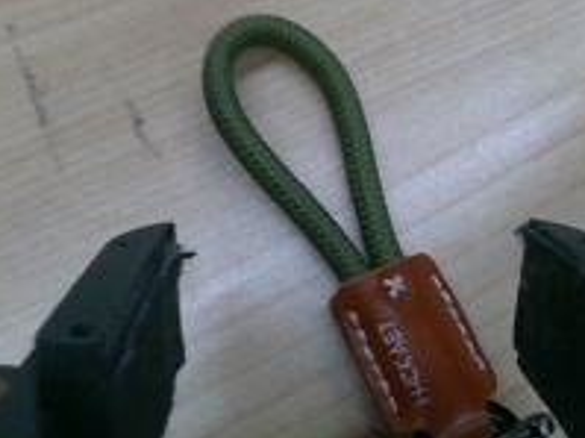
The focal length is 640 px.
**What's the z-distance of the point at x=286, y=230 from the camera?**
14.6 centimeters

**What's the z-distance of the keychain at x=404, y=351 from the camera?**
12.8 centimeters

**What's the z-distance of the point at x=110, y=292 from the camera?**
7.9 centimeters

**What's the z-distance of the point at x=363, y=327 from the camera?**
13.1 centimeters

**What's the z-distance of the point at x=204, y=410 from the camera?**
13.8 centimeters

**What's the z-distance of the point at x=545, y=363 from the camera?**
9.3 centimeters

